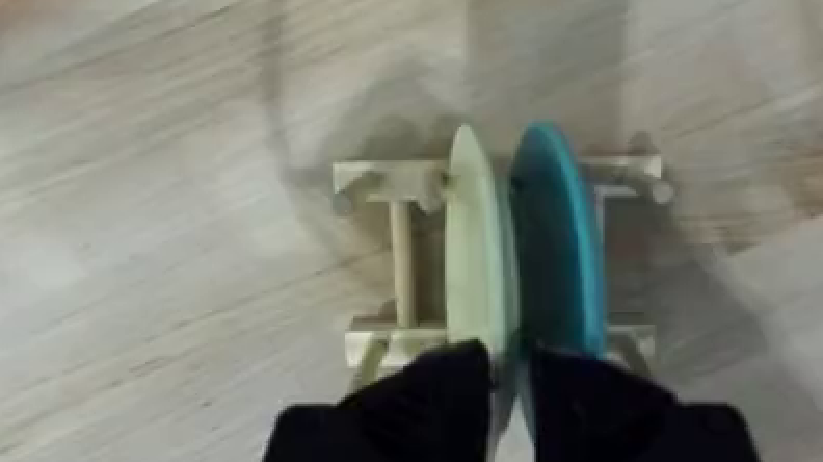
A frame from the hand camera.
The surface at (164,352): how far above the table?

Its height is 0.0 cm.

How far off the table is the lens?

It's 30.9 cm up.

